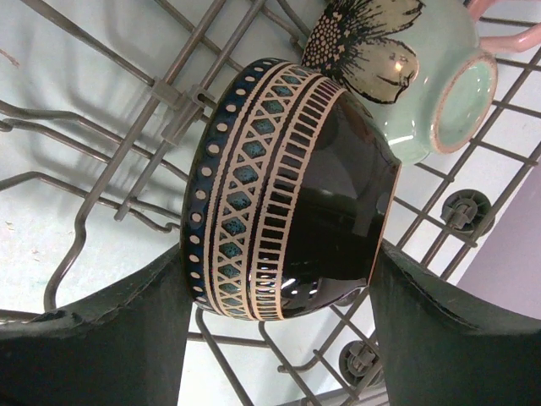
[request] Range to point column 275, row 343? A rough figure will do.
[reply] ~32 centimetres
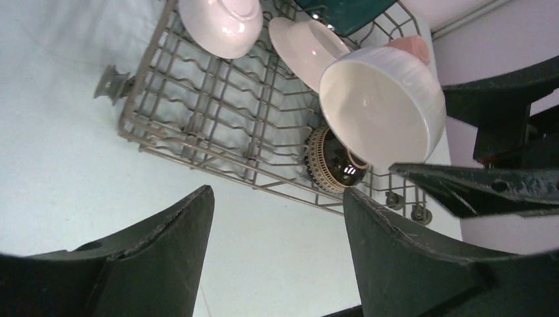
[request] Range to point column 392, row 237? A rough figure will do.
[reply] ~8 centimetres
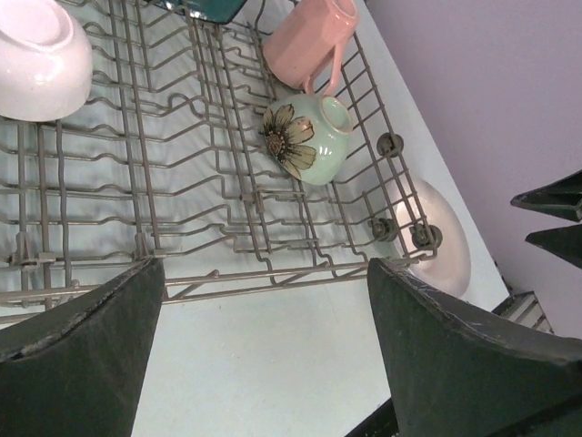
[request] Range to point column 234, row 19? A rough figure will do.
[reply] ~52 centimetres
